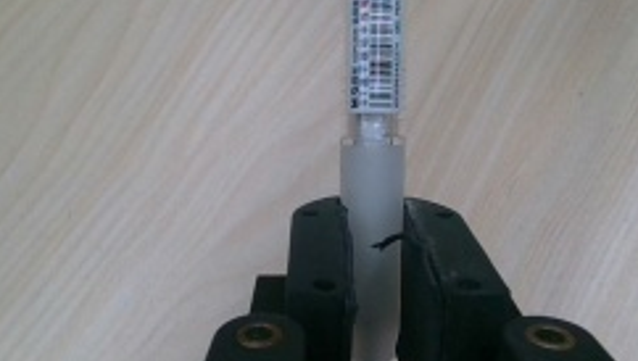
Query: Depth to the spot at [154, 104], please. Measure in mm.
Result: 238 millimetres.
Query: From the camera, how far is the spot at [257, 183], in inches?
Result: 8.6 inches.
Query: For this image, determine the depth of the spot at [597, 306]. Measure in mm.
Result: 187 millimetres.
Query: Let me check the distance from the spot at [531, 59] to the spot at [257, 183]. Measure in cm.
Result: 11.8 centimetres.
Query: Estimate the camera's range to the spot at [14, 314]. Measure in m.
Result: 0.207 metres.
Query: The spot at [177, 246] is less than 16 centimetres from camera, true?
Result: Nope.
